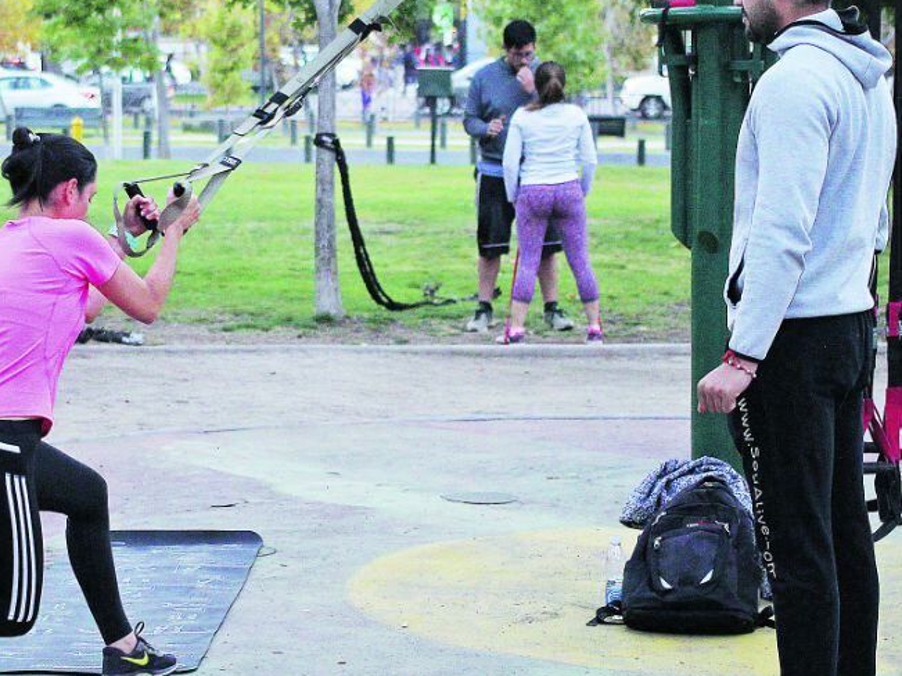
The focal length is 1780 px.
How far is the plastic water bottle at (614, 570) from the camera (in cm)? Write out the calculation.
Edge pixels: (617, 535), (609, 604)
True span ≈ 21.8 cm
Span in pixels = √((617 - 609)² + (604 - 535)²) = 69 px
Distance from the camera = focal length × true span / span in pixels = 1780 × 21.8 / 69 = 562.4 cm
